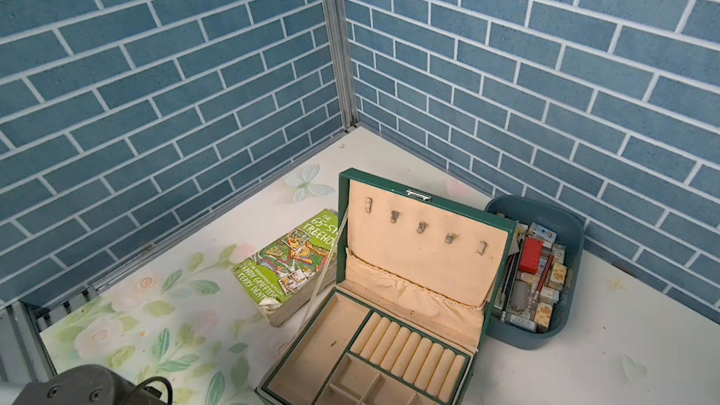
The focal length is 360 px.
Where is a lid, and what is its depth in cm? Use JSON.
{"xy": [420, 250], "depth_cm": 49.7}
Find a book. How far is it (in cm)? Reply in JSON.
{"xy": [276, 272], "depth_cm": 59.9}
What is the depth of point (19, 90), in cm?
49.5
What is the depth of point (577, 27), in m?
0.496
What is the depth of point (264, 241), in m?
0.683
